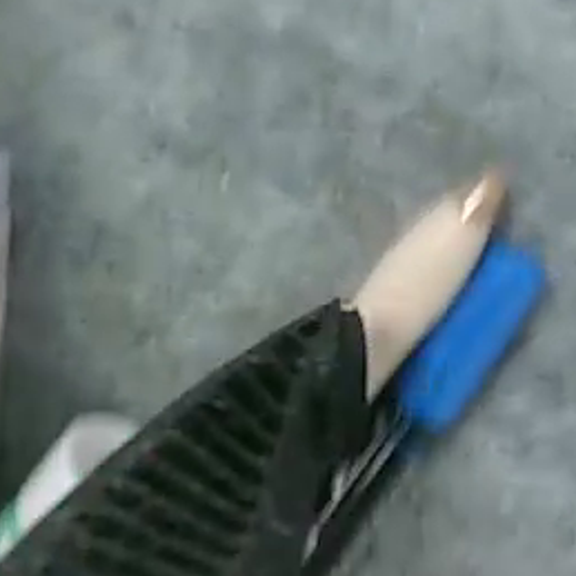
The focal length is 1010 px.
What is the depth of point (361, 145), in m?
0.13
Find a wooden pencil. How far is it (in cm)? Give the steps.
Position in the image: (432, 256)
Endpoints: (387, 248), (453, 297)
Size in the image = √((453 - 387)² + (297 - 248)²) = 82 px
Actual size ≈ 1.1 cm
Distance = focal length · actual size / size in the image = 1010 · 1.1 / 82 = 13.5 cm
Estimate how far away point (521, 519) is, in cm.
14.9
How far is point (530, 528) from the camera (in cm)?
15.0
